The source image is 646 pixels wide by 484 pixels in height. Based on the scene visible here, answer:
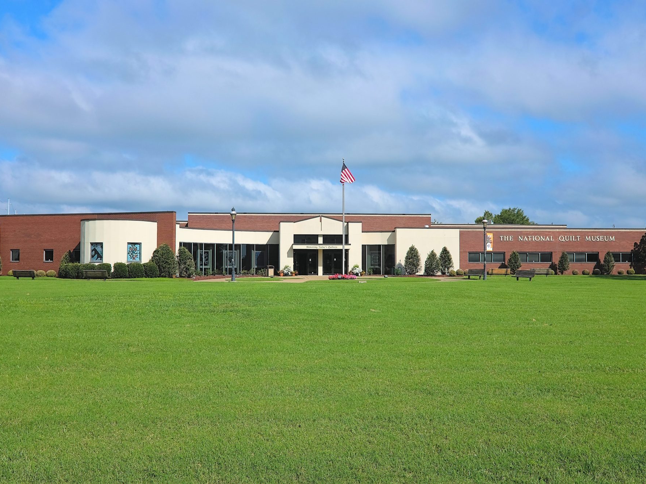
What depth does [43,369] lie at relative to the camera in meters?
8.45

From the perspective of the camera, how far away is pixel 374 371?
8432mm

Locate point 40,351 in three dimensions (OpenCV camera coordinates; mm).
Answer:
(-4792, 1866, 9491)

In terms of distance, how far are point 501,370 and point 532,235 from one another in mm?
49930

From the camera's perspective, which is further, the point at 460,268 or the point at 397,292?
the point at 460,268

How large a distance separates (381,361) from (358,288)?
1488 centimetres

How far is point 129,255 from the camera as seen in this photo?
43.5 meters

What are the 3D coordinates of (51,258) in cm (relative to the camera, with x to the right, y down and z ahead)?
(-2297, 142, 4726)

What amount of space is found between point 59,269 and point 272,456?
43380 millimetres

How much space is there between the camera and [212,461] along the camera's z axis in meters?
5.19

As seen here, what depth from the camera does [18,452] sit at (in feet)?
17.7

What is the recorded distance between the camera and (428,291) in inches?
869

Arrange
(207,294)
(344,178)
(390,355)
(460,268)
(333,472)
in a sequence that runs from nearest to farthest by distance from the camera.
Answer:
(333,472)
(390,355)
(207,294)
(344,178)
(460,268)

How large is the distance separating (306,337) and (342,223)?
3771 cm

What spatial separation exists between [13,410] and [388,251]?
48763 mm

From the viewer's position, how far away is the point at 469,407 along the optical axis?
6647 mm

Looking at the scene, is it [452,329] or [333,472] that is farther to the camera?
[452,329]

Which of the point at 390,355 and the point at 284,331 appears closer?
the point at 390,355

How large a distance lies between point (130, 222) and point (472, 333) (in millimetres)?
36916

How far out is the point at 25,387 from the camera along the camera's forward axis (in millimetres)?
7505

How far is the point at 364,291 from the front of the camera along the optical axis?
22162 mm

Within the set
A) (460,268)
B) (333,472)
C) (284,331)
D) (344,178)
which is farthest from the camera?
(460,268)

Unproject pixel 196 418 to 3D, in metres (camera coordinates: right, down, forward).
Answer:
(-1.42, 1.99, 6.28)
